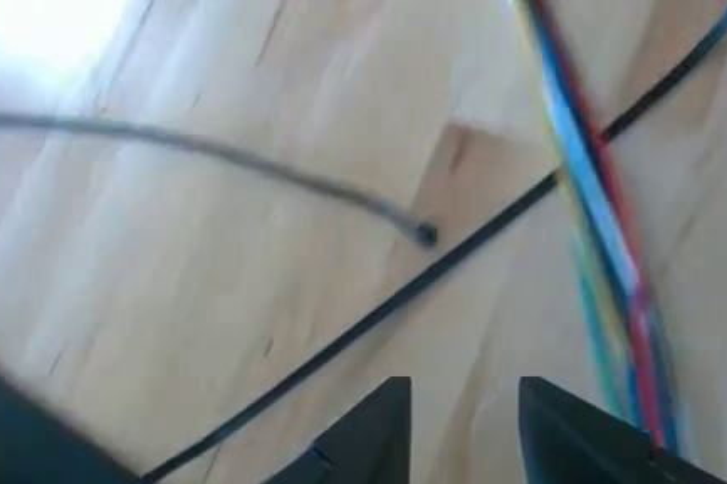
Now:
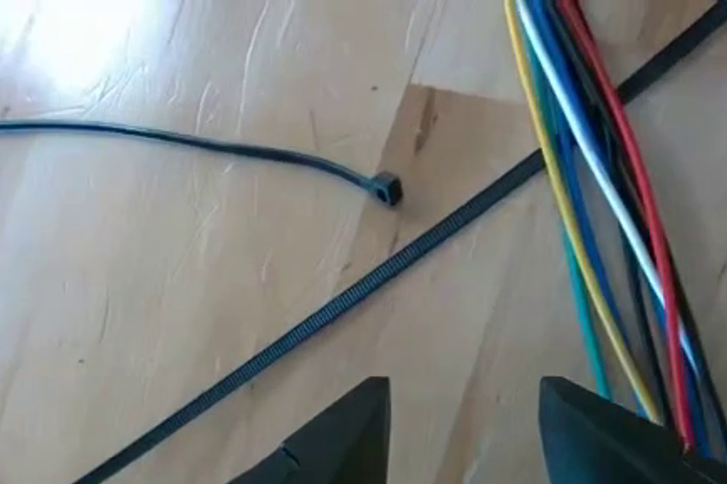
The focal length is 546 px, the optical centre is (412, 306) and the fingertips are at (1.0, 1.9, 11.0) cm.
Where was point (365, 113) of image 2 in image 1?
[410, 146]
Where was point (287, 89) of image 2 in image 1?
[348, 125]
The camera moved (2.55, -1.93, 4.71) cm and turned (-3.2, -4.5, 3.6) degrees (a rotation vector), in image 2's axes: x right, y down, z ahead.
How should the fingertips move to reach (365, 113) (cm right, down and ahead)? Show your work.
Match in image 1: (410, 146)
Lens distortion: small
Corrected for the turn = (410, 146) rotated by (3.2, 4.5, -3.6) degrees = (442, 111)
Shift in x = 442 - 365 = 77 px
Pixels from centre = 442 - 412 = 30 px
Depth = (focal length * move right - pixels from centre * move ahead) / shift = (546 * 2.55 - 30 * 4.71) / 77 = (1392.3 - 141.3) / 77 = 1251 / 77 = 16.2 cm
Right of the camera = (x - centre x) * depth / focal length = (365 - 412) * 16.2 / 546 = -1.4 cm
Down from the camera = (y - centre y) * depth / focal length = (113 - 306) * 16.2 / 546 = -5.7 cm
Offset = (right, down, depth) - fingertips = (-1.4, -5.7, 16.2) - (1.0, 1.9, 11.0) = (-2.4, -7.6, 5.2) cm
Between the fingers? no
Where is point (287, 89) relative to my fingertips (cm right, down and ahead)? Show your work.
Match in image 1: (348, 125)
Lens distortion: small
Corrected for the turn = (348, 125) rotated by (3.2, 4.5, -3.6) degrees = (378, 95)
Shift in x = 378 - 287 = 91 px
Pixels from centre = 378 - 412 = -34 px
Depth = (focal length * move right - pixels from centre * move ahead) / shift = (546 * 2.55 - (-34) * 4.71) / 91 = (1392.3 - (-160.14)) / 91 = 1552.44 / 91 = 17.1 cm
Right of the camera = (x - centre x) * depth / focal length = (287 - 412) * 17.1 / 546 = -3.9 cm
Down from the camera = (y - centre y) * depth / focal length = (89 - 306) * 17.1 / 546 = -6.8 cm
Offset = (right, down, depth) - fingertips = (-3.9, -6.8, 17.1) - (1.0, 1.9, 11.0) = (-4.9, -8.7, 6.1) cm
Between the fingers? no
